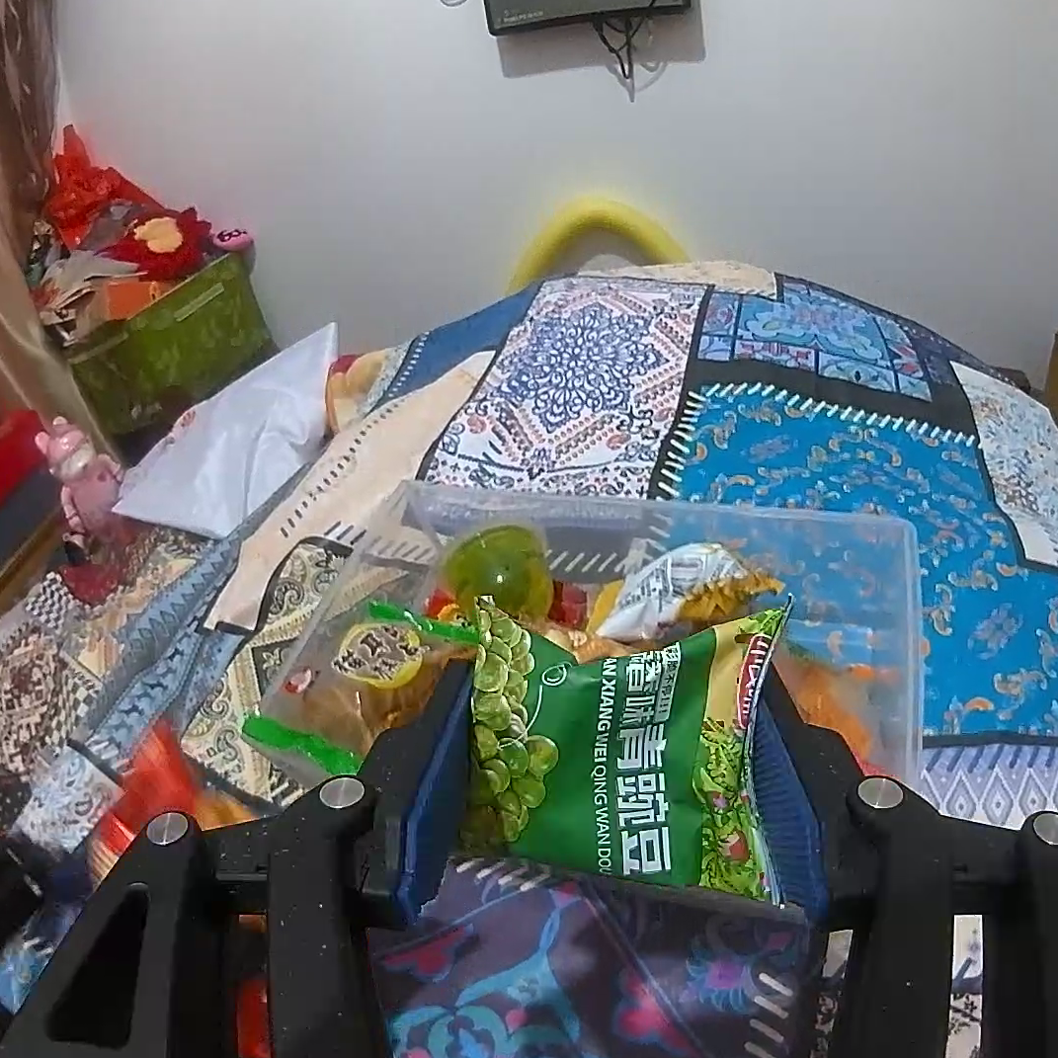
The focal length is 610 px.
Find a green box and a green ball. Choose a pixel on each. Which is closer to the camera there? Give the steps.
Green box: pixel (167, 359), depth ~ 114.8 cm
Green ball: pixel (496, 565), depth ~ 27.3 cm
Comparison: 27.3 < 114.8
Closer to the camera: green ball
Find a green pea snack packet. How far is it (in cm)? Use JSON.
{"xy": [622, 744], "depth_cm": 10.2}
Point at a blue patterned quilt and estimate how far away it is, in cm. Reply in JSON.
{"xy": [870, 457], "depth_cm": 38.1}
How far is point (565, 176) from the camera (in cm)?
113.9
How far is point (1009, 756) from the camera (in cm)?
21.5
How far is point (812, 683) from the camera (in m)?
0.188
